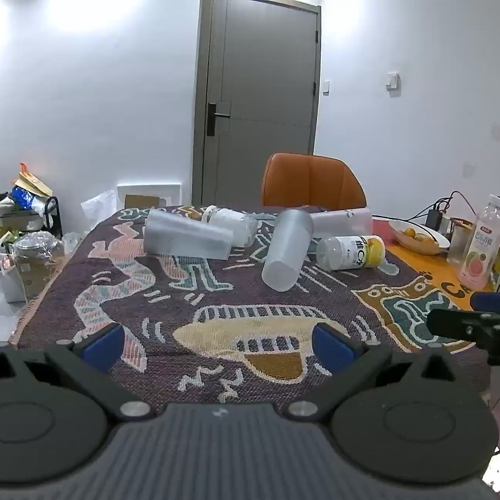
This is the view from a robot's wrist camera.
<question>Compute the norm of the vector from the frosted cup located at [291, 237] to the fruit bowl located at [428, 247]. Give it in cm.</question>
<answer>43.8 cm.</answer>
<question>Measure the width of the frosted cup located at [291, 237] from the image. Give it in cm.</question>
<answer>6.4 cm.</answer>
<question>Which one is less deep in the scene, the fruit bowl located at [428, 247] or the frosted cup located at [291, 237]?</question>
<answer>The frosted cup.</answer>
